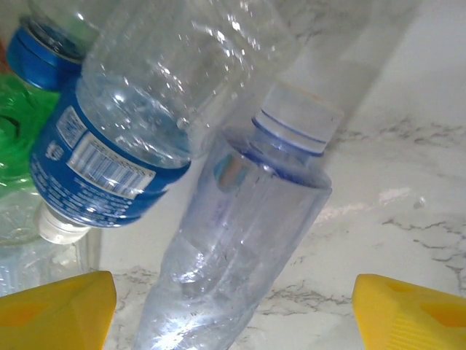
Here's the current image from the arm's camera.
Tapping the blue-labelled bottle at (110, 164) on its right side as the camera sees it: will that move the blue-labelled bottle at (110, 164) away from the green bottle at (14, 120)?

No.

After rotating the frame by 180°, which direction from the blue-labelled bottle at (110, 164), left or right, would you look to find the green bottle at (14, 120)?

Right.

